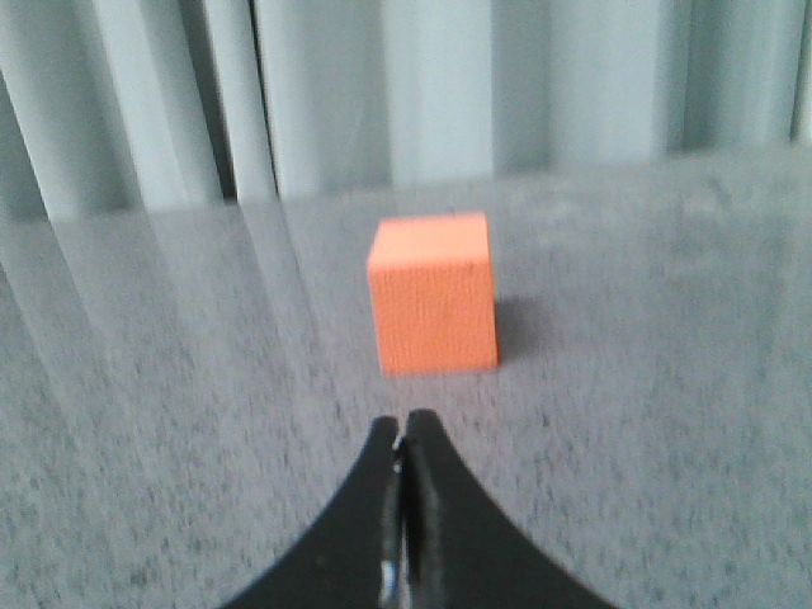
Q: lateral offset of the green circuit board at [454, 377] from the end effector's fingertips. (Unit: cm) I don't see any green circuit board in this image.
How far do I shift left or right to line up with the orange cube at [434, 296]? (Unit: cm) 1.1 cm right
